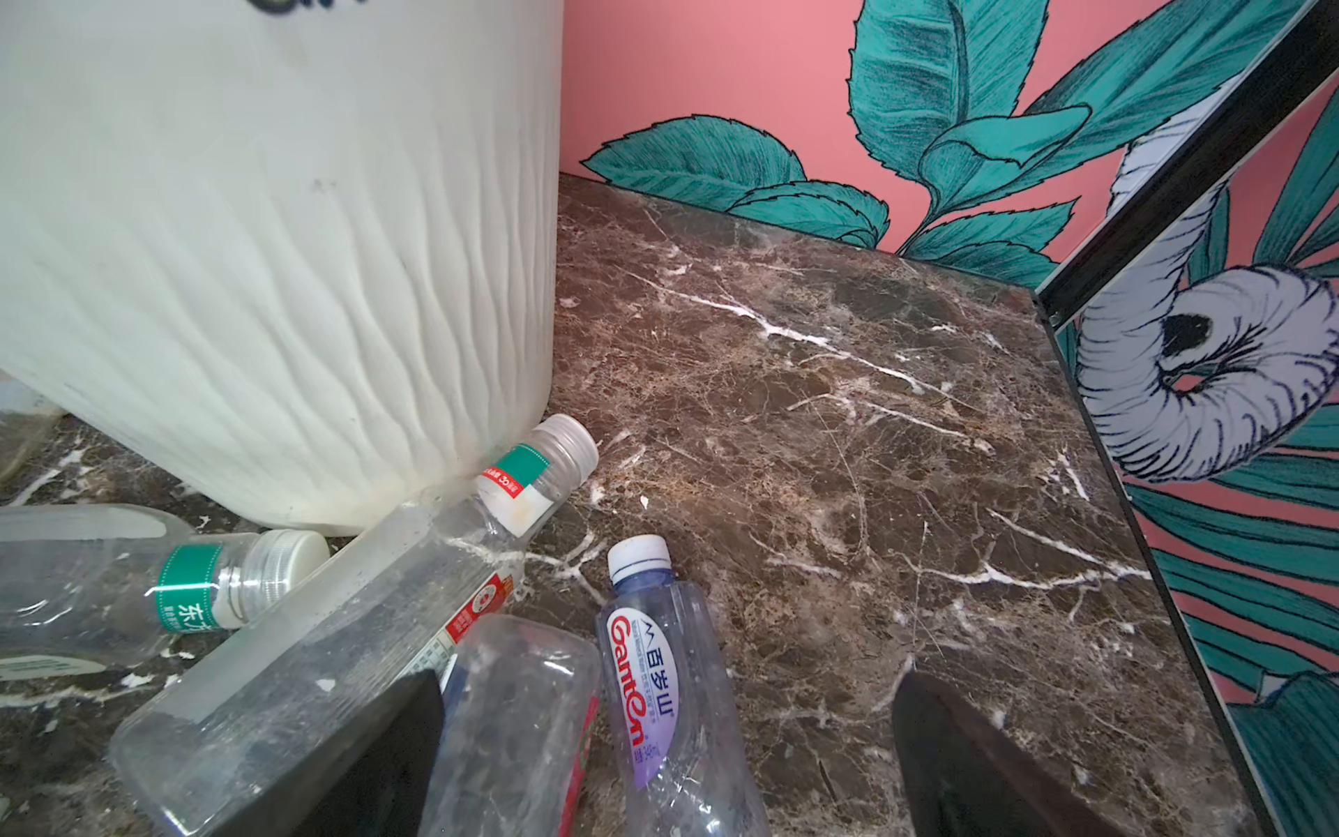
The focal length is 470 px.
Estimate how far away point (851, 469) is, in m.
0.34
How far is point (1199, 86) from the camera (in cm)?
38.7
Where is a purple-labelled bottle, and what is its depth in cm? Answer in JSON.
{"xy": [690, 786], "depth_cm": 18.0}
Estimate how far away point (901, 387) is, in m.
0.39
